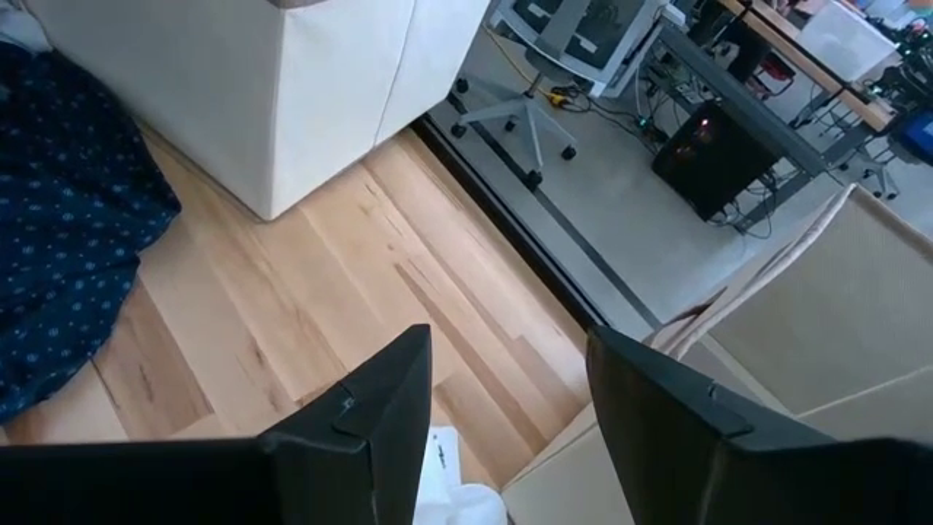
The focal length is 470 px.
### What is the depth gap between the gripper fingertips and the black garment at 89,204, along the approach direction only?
7.3 in

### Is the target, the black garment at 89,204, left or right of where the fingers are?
left

